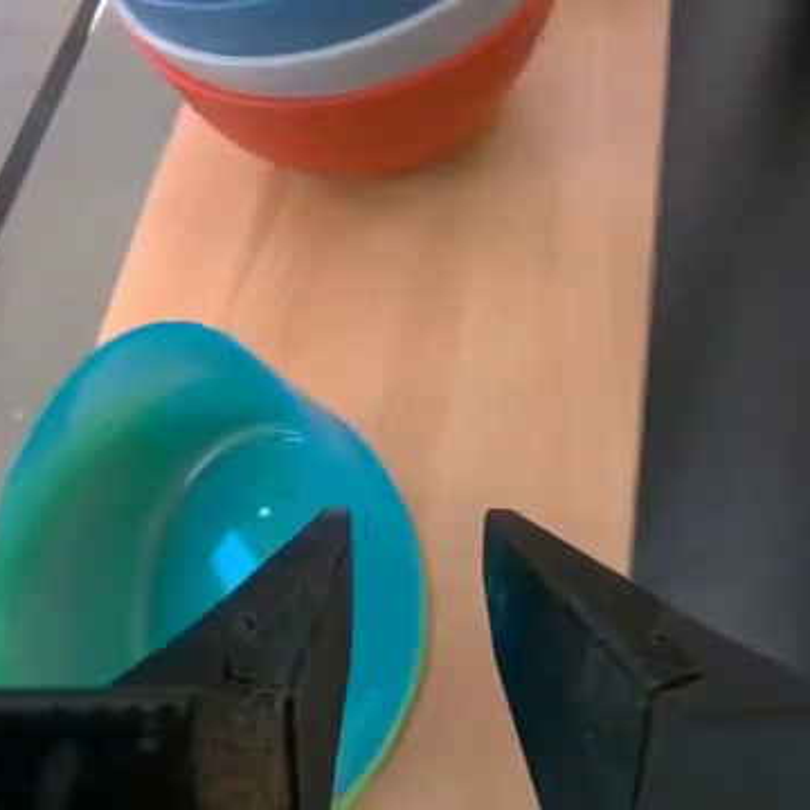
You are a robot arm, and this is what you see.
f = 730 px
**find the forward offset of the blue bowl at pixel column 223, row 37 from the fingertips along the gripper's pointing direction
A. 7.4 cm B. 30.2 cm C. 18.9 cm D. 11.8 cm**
D. 11.8 cm

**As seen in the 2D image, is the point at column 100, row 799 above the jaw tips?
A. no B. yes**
A. no

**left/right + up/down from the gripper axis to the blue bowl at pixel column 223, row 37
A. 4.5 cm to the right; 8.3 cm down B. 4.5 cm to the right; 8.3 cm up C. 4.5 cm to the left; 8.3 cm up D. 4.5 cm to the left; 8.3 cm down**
C. 4.5 cm to the left; 8.3 cm up

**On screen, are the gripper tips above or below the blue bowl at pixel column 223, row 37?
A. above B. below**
B. below

